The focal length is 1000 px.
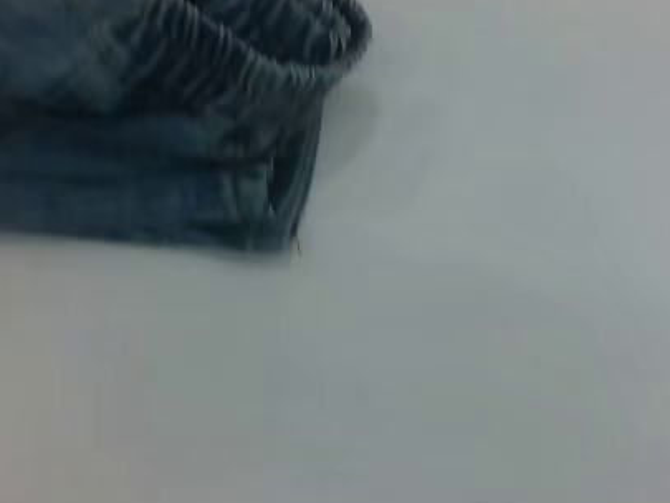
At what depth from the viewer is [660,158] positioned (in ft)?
1.68

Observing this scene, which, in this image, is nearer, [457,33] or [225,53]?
[225,53]

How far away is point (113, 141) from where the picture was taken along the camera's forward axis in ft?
1.56

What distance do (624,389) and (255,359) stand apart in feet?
0.54

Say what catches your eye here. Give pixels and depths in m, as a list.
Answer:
- pants [38,105]: 0.469 m

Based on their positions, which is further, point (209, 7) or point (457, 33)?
point (457, 33)

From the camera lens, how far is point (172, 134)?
465mm

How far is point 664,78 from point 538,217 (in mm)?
117

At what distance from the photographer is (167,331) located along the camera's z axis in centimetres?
46.7

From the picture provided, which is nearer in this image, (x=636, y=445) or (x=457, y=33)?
(x=636, y=445)

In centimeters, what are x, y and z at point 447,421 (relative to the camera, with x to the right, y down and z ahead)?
(4.9, 7.4, 43.5)

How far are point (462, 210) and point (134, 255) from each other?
162 mm

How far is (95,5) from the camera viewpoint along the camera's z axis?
0.54 m

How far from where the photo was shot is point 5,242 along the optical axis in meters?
0.50

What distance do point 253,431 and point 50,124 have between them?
6.81 inches

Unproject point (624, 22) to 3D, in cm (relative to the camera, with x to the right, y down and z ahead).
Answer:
(16.1, -12.7, 56.7)

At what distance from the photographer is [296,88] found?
45.3 centimetres

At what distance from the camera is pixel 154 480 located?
1.394ft
